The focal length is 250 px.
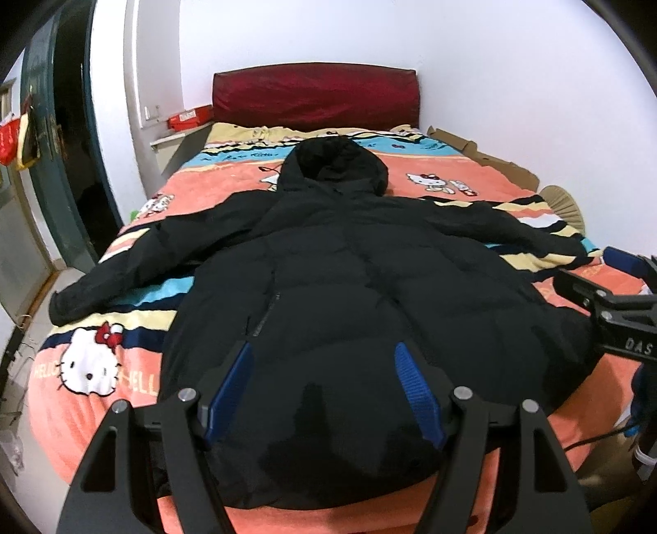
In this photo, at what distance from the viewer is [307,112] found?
142.7cm

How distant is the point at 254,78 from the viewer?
1241 millimetres

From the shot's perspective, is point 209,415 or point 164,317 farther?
point 164,317

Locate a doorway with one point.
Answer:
(70,164)

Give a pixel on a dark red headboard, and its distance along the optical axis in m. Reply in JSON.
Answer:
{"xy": [316, 95], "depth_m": 1.361}

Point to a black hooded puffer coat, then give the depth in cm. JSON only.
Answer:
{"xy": [349, 288], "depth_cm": 28.1}

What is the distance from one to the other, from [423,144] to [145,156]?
5.293ft

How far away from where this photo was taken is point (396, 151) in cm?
114.6

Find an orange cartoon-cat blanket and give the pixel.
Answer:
(103,411)

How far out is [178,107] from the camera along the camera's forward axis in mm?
1275

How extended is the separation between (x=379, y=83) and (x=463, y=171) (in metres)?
1.01

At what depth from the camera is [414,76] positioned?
4.388 ft

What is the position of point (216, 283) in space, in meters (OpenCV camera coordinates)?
(-0.147, 0.008, 0.318)

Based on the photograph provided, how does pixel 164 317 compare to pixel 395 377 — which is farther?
pixel 164 317

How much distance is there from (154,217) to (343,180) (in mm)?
581

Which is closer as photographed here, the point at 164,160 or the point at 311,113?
the point at 164,160

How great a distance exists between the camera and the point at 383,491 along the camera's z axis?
12.9 centimetres

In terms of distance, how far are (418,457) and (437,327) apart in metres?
0.13

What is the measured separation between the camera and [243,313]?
26.3 centimetres

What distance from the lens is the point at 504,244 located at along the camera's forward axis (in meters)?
0.44

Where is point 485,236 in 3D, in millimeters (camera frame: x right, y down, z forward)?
(332, -83, 444)
